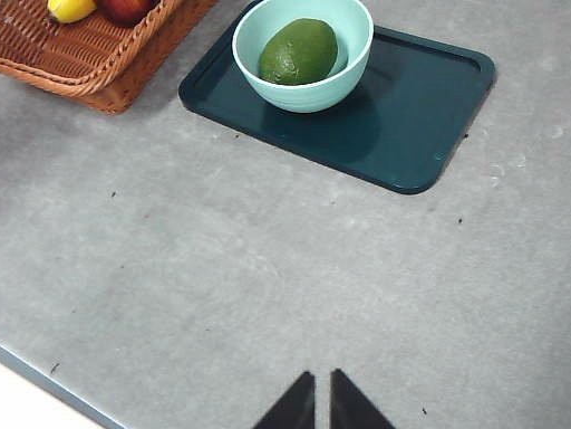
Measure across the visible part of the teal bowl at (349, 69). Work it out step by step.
Physical size: about 11.1 cm
Edges: (233, 56), (368, 56)
Apparent size = 368 - 233 = 135 px
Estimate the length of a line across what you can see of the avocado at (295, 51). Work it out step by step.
Physical size: about 6.4 cm
Edges: (262, 51), (337, 51)
Apparent size = 337 - 262 = 75 px
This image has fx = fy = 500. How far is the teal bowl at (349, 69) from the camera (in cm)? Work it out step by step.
Depth = focal length * physical size / apparent size = 500 * 11.1 / 135 = 41.1 cm
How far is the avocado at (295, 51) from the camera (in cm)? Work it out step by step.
Depth = focal length * physical size / apparent size = 500 * 6.4 / 75 = 42.7 cm
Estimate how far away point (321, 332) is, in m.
0.369
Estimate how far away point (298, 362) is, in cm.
36.1
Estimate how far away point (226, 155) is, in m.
0.455
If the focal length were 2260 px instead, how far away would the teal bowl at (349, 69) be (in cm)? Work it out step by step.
Depth = focal length * physical size / apparent size = 2260 * 11.1 / 135 = 185.8 cm
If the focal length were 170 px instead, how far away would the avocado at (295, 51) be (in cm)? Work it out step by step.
Depth = focal length * physical size / apparent size = 170 * 6.4 / 75 = 14.5 cm
